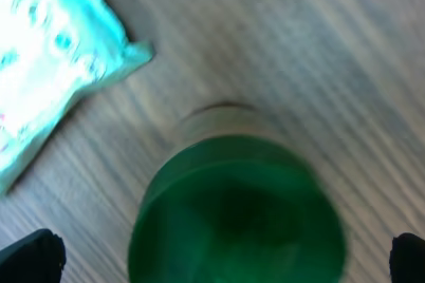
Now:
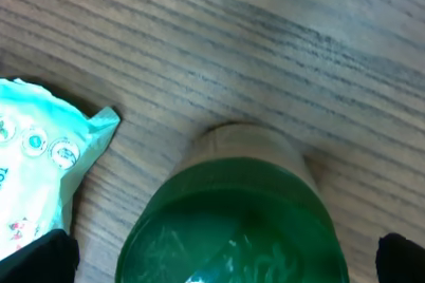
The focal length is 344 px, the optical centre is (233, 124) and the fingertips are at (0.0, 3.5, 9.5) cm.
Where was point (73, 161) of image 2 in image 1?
[94, 78]
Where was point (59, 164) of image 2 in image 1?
[79, 75]
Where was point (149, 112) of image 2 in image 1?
[181, 65]
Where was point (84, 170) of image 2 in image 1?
[92, 91]
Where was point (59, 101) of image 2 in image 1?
[104, 13]
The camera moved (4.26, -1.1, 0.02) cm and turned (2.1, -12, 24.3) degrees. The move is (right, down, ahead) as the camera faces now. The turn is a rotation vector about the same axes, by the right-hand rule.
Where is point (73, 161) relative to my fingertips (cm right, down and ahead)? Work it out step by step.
Match in image 1: (94, 78)
Lens distortion: small
Corrected for the turn = (94, 78) rotated by (-2.1, 12, -24.3) degrees = (167, 136)
Parallax in x = 167 - 73 = 94 px
Pixels from centre = 167 - 233 = -66 px
Depth = (focal length * move right - pixels from centre * move ahead) / parallax = (344 * 4.26 - (-66) * 0.02) / 94 = (1465.44 - (-1.32)) / 94 = 1466.76 / 94 = 15.6 cm
Right of the camera = (x - centre x) * depth / focal length = (73 - 233) * 15.6 / 344 = -7.3 cm
Down from the camera = (y - centre y) * depth / focal length = (161 - 124) * 15.6 / 344 = 1.7 cm
Offset = (right, down, depth) - fingertips = (-7.3, 1.7, 15.6) - (0.0, 3.5, 9.5) = (-7.3, -1.8, 6.1) cm
Between the fingers? no
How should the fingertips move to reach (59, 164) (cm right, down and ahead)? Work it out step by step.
Match in image 1: (79, 75)
Lens distortion: small
Corrected for the turn = (79, 75) rotated by (-2.1, 12, -24.3) degrees = (154, 139)
Parallax in x = 154 - 59 = 95 px
Pixels from centre = 154 - 233 = -79 px
Depth = (focal length * move right - pixels from centre * move ahead) / parallax = (344 * 4.26 - (-79) * 0.02) / 95 = (1465.44 - (-1.58)) / 95 = 1467.02 / 95 = 15.4 cm
Right of the camera = (x - centre x) * depth / focal length = (59 - 233) * 15.4 / 344 = -7.8 cm
Down from the camera = (y - centre y) * depth / focal length = (164 - 124) * 15.4 / 344 = 1.8 cm
Offset = (right, down, depth) - fingertips = (-7.8, 1.8, 15.4) - (0.0, 3.5, 9.5) = (-7.8, -1.7, 5.9) cm
Between the fingers? no
